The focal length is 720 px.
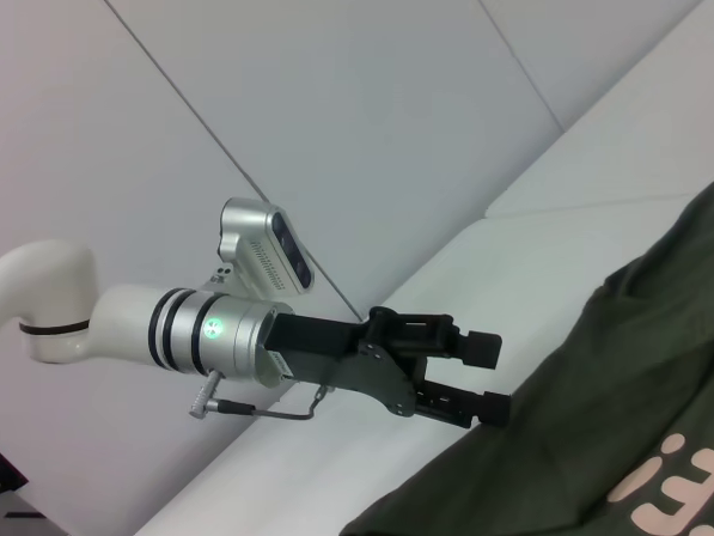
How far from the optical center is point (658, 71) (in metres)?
0.946

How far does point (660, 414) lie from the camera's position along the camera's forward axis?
399 mm

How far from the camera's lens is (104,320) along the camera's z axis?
21.40 inches

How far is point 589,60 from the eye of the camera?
3.385 feet

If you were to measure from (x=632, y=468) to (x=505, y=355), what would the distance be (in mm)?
211

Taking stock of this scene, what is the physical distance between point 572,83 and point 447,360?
0.553 metres

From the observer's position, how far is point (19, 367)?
0.804 m

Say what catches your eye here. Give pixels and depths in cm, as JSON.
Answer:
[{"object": "shirt", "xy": [620, 425], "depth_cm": 41.4}]

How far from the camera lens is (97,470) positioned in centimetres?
83.7

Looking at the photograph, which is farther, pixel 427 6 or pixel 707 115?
pixel 427 6

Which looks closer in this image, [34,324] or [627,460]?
[627,460]

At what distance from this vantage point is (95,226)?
0.820 meters

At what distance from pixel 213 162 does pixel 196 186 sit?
0.035 meters

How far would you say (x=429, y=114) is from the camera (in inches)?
37.57

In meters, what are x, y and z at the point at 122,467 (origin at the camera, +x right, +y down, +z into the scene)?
(-0.271, 0.230, 0.846)

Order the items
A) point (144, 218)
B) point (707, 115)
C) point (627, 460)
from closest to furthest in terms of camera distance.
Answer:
point (627, 460) → point (707, 115) → point (144, 218)

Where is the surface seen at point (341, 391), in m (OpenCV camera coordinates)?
(-0.016, 0.131, 0.767)

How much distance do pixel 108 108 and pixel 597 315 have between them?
22.85 inches
